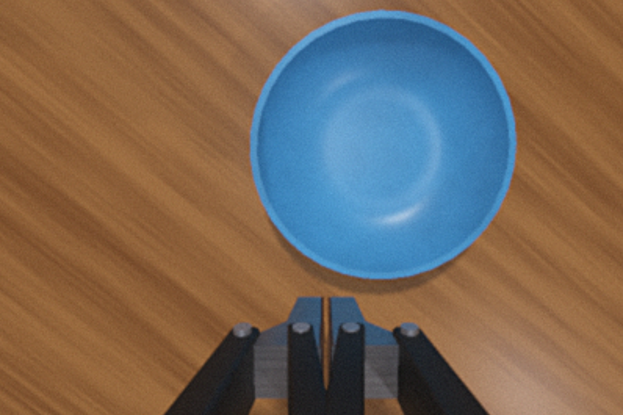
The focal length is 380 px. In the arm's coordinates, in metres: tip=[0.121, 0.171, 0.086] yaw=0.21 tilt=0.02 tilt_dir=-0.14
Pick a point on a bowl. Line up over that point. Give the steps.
Bowl: pixel (382, 144)
Spot straight below the gripper: (322, 255)
Error right in the image ~ 0.030 m
Error up in the image ~ 0.057 m
Image right, in the arm's axes = (cos(yaw), sin(yaw)) = (cos(0.21), sin(0.21)) = (0.978, 0.208)
Image up, in the arm's axes = (-sin(yaw), cos(yaw)) = (-0.208, 0.978)
Move = error right * image right + error up * image up = 0.030 * (0.978, 0.208) + 0.057 * (-0.208, 0.978) = (0.017, 0.062) m
Goal = tip + move = (0.121, 0.171) + (0.017, 0.062) = (0.138, 0.233) m
Length of the move = sqrt(0.017**2 + 0.062**2) = 0.064 m
Lined up to begin with (within 0.02 m)? 0.064 >= 0.02, so no
